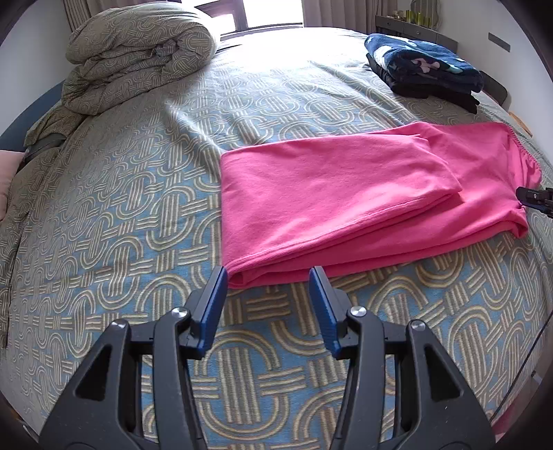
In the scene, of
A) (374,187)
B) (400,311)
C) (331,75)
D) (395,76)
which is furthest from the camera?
(331,75)

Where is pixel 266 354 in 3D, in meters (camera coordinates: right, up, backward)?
(-0.001, -0.094, -0.129)

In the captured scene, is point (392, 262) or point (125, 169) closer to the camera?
point (392, 262)

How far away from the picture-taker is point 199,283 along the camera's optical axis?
0.17 m

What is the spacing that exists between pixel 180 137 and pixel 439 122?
0.44m

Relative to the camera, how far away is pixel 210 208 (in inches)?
8.36

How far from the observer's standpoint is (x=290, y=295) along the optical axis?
153 millimetres

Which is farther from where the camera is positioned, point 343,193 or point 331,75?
point 331,75

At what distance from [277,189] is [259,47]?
76.7 cm

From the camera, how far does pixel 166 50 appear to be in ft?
1.40

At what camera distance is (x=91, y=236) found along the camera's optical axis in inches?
8.52

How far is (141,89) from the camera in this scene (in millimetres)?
491

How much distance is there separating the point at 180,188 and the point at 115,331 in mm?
198

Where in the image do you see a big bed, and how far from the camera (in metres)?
(138, 207), 0.231 metres

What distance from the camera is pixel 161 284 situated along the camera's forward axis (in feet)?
0.56

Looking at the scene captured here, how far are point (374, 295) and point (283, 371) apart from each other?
8.6 cm

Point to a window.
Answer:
(270,12)

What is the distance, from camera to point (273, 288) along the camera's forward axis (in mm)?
157

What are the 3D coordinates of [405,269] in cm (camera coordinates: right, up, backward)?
(11.2, -4.0, -14.3)
